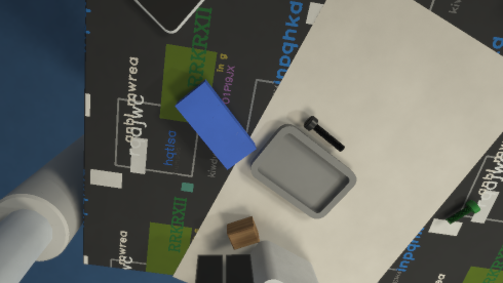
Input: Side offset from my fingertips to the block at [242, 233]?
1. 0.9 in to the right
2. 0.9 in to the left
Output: 1
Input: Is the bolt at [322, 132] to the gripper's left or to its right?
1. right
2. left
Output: 1
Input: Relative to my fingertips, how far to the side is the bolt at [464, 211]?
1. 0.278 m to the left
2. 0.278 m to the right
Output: 2
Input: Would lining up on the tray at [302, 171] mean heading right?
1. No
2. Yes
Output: 2
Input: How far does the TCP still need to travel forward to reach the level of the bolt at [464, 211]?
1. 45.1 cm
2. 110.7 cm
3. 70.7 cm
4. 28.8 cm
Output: 4
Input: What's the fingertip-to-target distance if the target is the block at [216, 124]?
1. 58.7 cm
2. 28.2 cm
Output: 2
